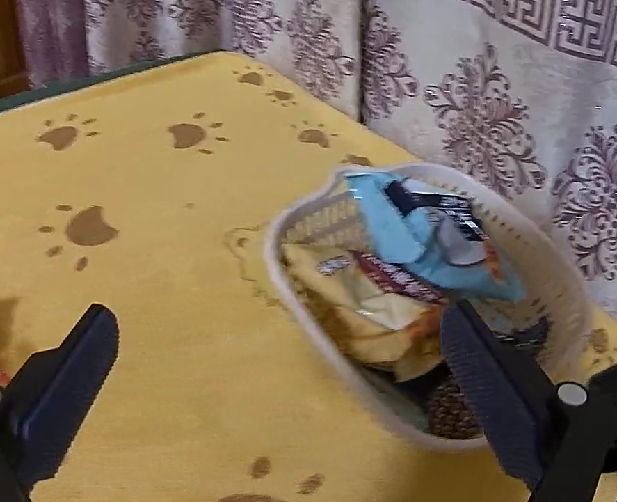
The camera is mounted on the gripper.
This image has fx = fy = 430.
Query: Is the camera more than 9.9 centimeters away from the surface at (357, 310)? Reply YES or NO.
Result: YES
Query: how far away is the surface at (270, 216) from the camera in this shot
In cm, please. Just the number.
Result: 33.3
Query: Estimate how far from the lens the surface at (76, 223) is. In cm, please. Just the number.
Result: 29.4
Query: depth check: the surface at (472, 108) vs the surface at (57, 271), which is farther
Result: surface at (472, 108)
Query: Estimate depth: the surface at (370, 11). In cm, please. Just the number.
Result: 36.8
Query: Camera-to-surface at (28, 63) range, in cm? Just the number.
Result: 77.9
